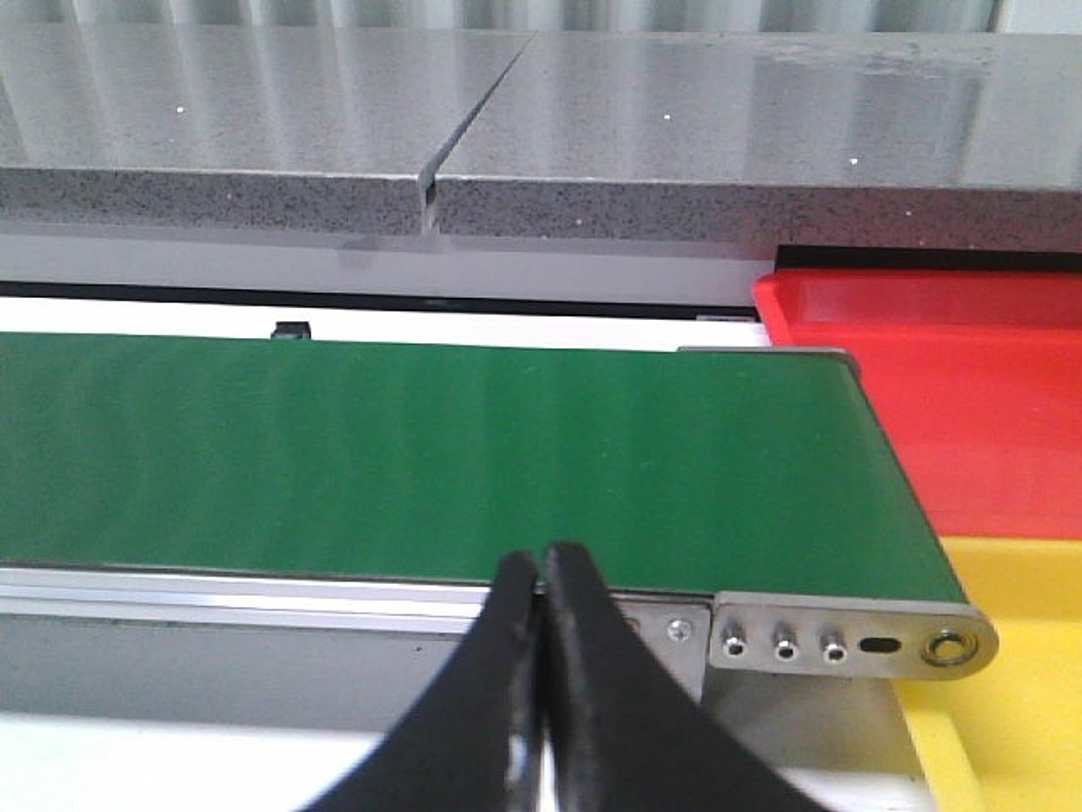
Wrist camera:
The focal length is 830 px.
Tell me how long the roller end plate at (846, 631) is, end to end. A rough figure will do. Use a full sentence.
Taking its longest dimension, the roller end plate at (846, 631) measures about 81mm.
